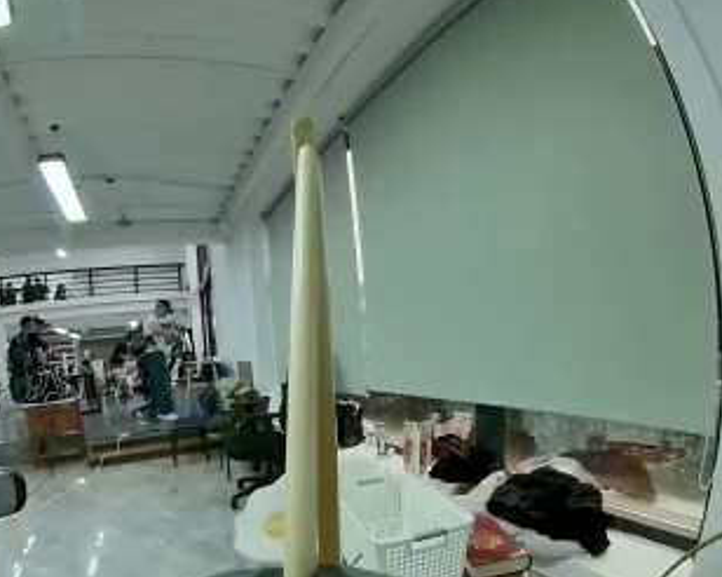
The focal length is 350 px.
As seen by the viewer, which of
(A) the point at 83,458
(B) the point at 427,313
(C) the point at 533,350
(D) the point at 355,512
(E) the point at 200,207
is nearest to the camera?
(D) the point at 355,512

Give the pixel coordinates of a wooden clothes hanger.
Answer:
[305, 500]

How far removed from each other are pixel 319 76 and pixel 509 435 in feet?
7.503

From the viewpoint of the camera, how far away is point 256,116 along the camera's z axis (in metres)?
2.729

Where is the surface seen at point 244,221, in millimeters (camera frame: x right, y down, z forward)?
(-1285, -793, 3963)

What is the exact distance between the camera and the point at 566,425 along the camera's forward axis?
55.51 inches

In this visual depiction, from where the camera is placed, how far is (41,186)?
258.4cm

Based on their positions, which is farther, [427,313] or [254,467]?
[254,467]

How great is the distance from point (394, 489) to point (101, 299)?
15.623 feet

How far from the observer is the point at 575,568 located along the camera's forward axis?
0.774 m

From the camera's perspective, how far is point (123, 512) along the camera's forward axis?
182.0cm

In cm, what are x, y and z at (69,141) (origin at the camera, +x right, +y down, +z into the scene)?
(-216.6, -129.6, 224.5)

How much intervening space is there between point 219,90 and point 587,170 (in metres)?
2.286

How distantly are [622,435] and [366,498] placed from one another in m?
1.051

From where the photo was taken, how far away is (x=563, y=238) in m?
1.211

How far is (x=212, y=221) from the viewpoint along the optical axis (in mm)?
4506

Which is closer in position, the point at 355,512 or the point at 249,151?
the point at 355,512

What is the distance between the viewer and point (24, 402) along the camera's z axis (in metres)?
2.838
